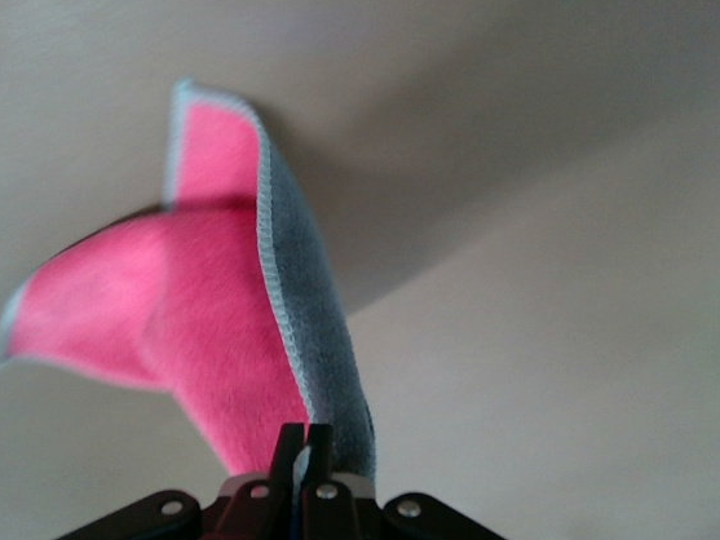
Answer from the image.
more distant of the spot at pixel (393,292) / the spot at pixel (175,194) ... The spot at pixel (393,292)
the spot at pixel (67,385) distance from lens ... 29.7 cm
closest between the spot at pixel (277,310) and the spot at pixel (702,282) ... The spot at pixel (277,310)
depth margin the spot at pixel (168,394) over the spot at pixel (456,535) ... 21.1 cm
